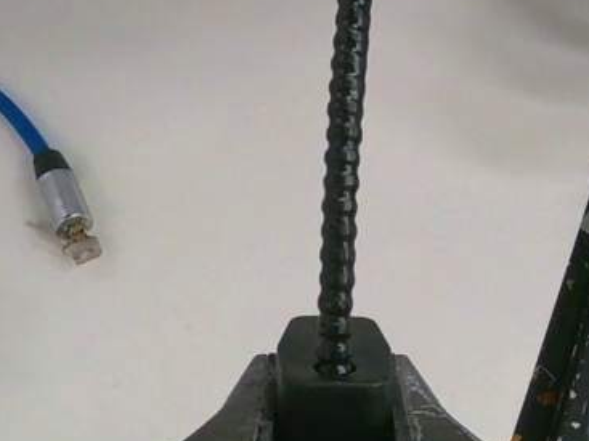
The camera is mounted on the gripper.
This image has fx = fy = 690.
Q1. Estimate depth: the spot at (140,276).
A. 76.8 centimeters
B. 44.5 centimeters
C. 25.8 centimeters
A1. B. 44.5 centimeters

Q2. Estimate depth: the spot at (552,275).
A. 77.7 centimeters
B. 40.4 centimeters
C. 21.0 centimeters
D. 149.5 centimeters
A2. B. 40.4 centimeters

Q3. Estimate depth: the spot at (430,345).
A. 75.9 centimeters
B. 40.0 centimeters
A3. B. 40.0 centimeters

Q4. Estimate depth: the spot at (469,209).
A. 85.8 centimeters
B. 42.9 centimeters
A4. B. 42.9 centimeters

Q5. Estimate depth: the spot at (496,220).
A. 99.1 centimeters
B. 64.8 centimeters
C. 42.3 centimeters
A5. C. 42.3 centimeters

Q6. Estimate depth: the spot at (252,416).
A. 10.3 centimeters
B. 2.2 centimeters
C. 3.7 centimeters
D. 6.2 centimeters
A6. A. 10.3 centimeters

